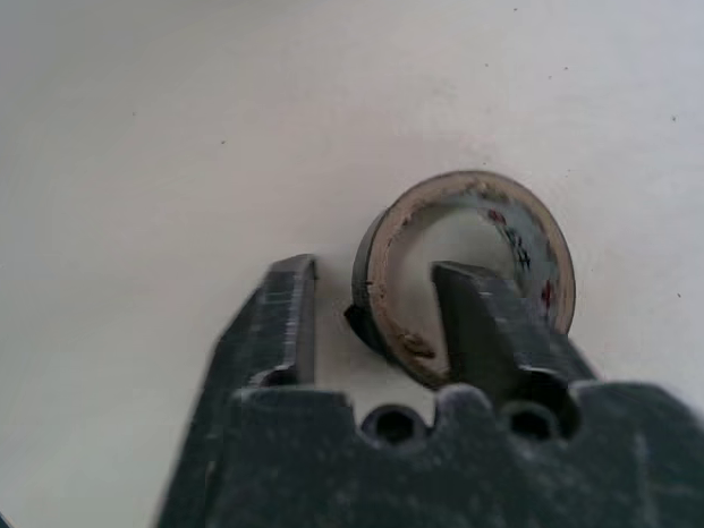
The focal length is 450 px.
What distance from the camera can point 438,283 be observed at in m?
0.11

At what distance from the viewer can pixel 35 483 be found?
10.1 cm

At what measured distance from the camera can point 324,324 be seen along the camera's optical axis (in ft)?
0.36

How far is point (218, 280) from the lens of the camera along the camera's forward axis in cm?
10.6

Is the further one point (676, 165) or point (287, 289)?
point (676, 165)

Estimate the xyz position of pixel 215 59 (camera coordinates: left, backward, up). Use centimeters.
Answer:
(3.4, -11.2, 5.2)

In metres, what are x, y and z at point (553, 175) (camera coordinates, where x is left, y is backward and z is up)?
(-0.055, -0.122, 0.024)

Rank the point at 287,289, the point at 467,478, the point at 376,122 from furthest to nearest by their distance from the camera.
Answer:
the point at 376,122 > the point at 287,289 > the point at 467,478

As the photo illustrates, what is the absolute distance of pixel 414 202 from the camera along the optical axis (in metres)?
0.10

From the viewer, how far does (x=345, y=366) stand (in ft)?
0.35

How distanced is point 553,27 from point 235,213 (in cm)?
10.4

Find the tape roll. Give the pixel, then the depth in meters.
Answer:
(380,270), 0.101 meters

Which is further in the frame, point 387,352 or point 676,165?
point 676,165

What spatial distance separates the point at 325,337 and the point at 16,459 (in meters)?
0.08

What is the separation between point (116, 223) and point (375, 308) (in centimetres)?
6.5

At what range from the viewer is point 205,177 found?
109 millimetres

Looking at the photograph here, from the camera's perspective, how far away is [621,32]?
0.13 metres

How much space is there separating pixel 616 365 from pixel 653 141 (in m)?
0.07
